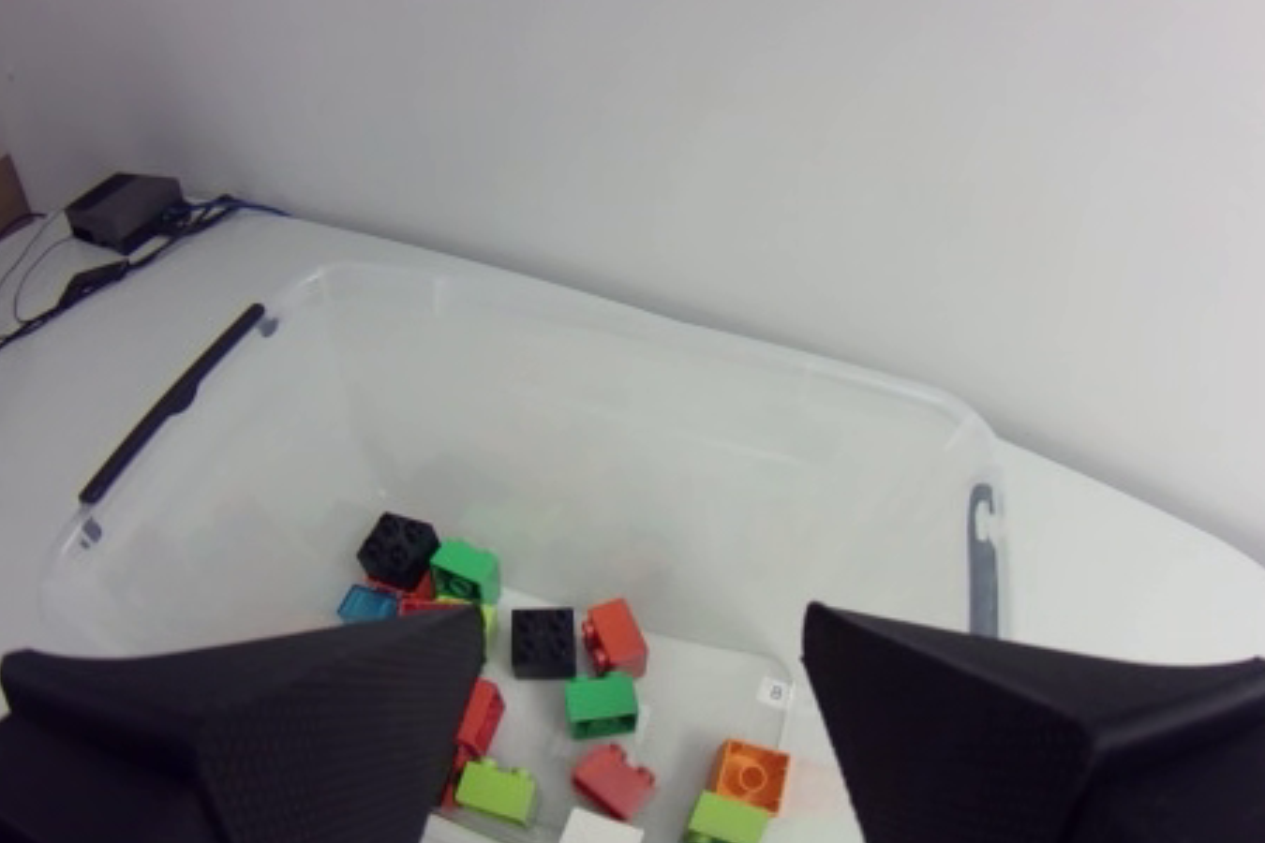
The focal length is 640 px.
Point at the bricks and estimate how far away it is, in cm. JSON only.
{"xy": [617, 636], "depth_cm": 29.5}
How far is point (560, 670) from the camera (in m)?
0.299
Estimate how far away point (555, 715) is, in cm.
29.5
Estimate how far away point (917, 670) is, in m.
0.071
